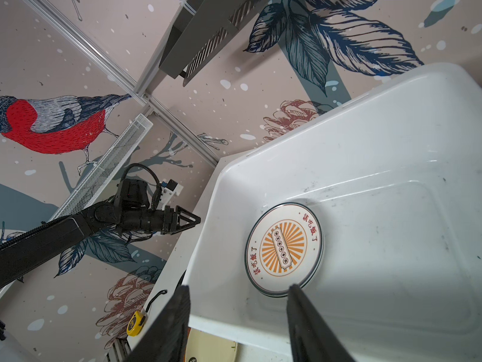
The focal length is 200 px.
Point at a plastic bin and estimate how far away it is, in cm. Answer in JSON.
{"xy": [357, 141], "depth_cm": 34.5}
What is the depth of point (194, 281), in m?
0.364
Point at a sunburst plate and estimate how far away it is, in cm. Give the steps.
Location: (283, 249)
Edges: (246, 268), (320, 231)
Apparent size = sqrt((320 - 246)^2 + (268 - 231)^2) = 83 px
True size: about 17.2 cm
Distance = focal length * true size / apparent size = 200 * 17.2 / 83 = 41.4 cm
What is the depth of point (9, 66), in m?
0.589
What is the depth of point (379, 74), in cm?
41.1
